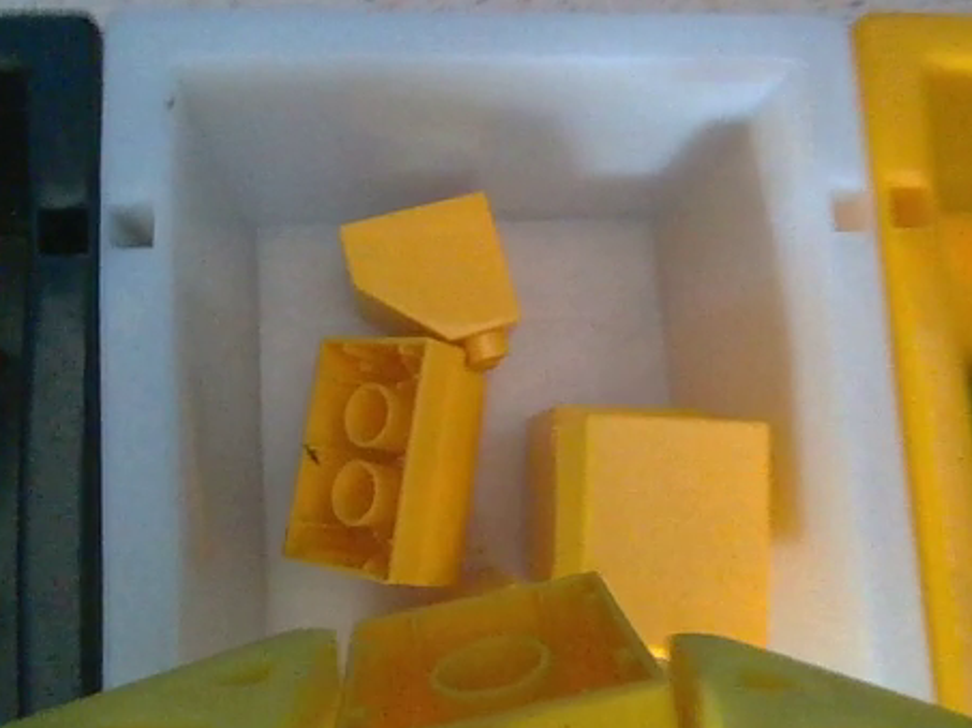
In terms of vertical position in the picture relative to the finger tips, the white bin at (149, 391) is further up.
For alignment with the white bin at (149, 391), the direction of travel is left.
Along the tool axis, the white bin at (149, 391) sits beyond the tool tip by 3.6 centimetres.
